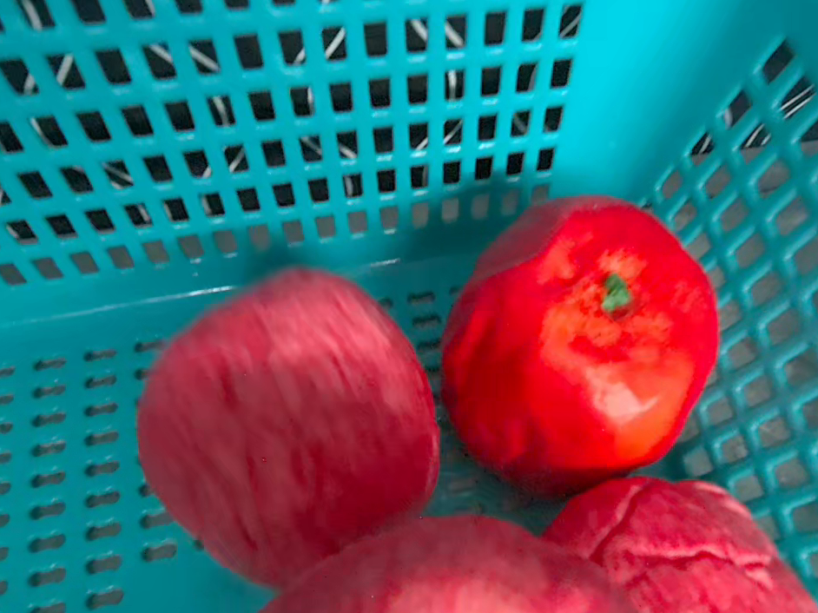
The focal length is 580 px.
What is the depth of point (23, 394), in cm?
17.8
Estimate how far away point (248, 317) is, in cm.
12.2
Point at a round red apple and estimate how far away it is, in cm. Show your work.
Position in the image: (286, 409)
Edge pixels: (158, 496), (415, 355)
Span in pixels = sqrt((415 - 158)**2 + (496 - 355)**2) = 293 px
Physical span ~ 6.3 cm
Distance from the camera = focal length * physical span / span in pixels = 580 * 6.3 / 293 = 12.5 cm
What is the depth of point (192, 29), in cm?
13.0
